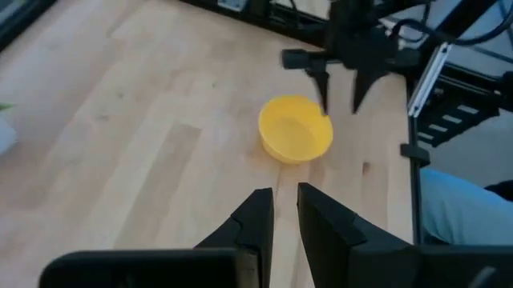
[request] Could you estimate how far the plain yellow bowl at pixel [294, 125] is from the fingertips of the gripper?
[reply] roughly 13.9 inches
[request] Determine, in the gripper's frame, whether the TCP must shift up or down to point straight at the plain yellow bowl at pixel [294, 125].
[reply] down
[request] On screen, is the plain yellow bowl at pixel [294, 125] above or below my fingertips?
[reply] above
